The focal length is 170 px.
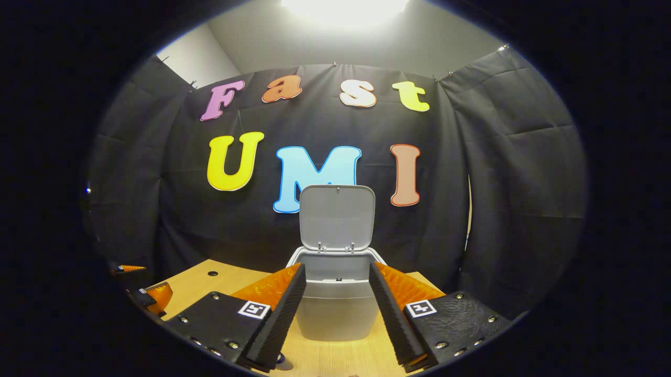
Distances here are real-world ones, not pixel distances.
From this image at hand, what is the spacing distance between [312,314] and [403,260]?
596mm

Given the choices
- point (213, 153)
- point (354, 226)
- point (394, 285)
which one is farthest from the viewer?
point (213, 153)

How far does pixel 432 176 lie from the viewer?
68.4 centimetres

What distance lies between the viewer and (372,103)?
0.685 m

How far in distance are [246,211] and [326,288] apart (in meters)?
0.550

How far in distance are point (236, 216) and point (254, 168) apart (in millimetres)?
251

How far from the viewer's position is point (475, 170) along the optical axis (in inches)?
22.54

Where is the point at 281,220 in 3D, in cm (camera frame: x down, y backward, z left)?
(11.9, -63.4, 22.6)

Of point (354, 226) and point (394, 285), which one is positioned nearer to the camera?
point (394, 285)

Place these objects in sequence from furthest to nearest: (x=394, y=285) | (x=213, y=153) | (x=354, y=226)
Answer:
(x=213, y=153), (x=354, y=226), (x=394, y=285)

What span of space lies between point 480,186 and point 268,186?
0.928 m

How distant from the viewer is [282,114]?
656 millimetres

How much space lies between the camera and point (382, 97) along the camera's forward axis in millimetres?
692

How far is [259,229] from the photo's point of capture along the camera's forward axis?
2.073 feet

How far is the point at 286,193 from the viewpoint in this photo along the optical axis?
0.619m

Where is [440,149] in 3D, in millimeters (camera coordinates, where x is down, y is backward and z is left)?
(-246, -673, -497)

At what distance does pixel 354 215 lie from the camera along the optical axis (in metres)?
0.413

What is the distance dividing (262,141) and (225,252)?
631mm

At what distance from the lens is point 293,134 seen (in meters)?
0.649

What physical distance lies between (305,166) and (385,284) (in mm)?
584

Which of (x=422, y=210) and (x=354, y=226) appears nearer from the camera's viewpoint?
(x=354, y=226)

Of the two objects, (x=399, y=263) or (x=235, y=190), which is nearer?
(x=235, y=190)

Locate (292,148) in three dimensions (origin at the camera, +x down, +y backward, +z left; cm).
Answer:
(-20.9, -63.2, 18.4)
